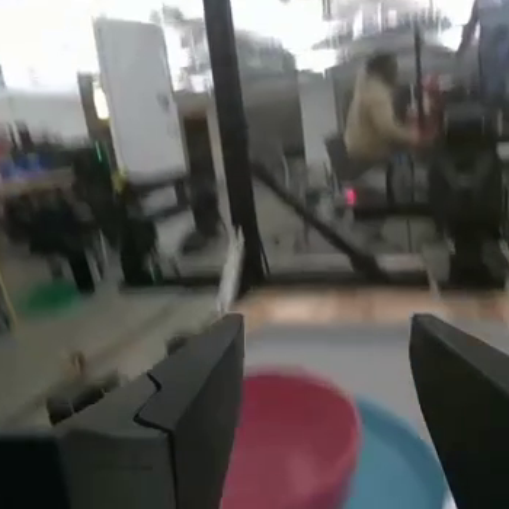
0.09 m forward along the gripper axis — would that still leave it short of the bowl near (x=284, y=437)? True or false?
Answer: True
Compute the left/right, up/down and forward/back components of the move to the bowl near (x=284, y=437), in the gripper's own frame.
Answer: Left by 0.009 m, down by 0.201 m, forward by 0.187 m
